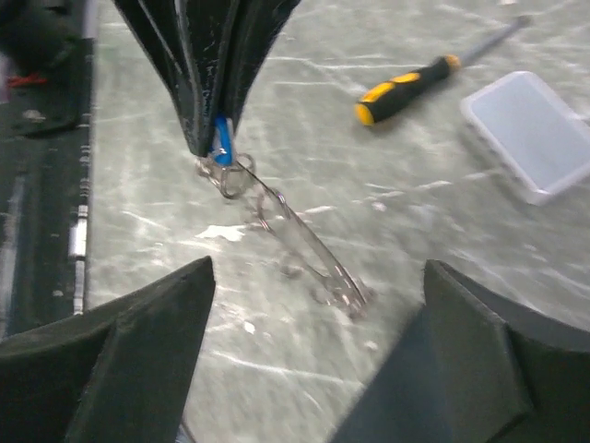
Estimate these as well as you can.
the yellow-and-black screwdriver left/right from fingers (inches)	right by 1.9
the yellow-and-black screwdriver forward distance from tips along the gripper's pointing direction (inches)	8.4
